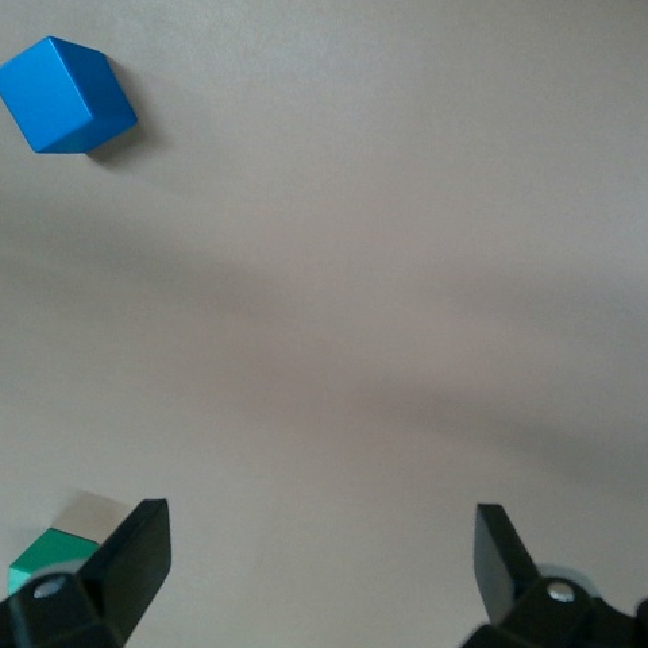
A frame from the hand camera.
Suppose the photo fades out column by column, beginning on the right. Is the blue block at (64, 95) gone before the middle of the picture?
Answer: no
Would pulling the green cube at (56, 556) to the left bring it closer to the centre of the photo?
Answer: no
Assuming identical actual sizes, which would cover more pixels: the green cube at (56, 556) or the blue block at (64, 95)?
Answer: the blue block
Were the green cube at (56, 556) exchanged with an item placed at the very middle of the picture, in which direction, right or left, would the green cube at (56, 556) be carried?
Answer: right
